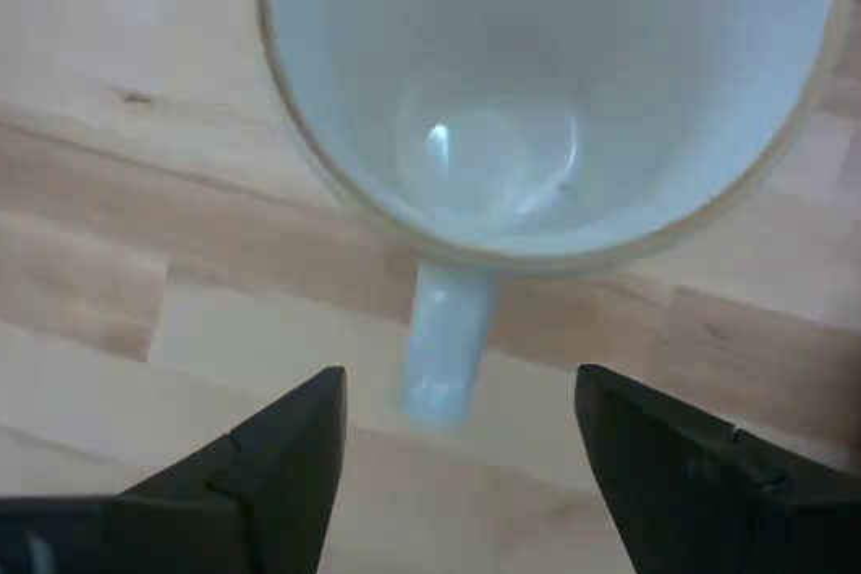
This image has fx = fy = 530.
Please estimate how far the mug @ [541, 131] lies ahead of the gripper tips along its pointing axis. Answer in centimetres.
11.1 cm
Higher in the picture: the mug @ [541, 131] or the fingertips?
the mug @ [541, 131]
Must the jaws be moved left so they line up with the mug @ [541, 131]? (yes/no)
no
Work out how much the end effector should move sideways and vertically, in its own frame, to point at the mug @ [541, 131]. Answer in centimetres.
3.8 cm to the right, 4.3 cm up
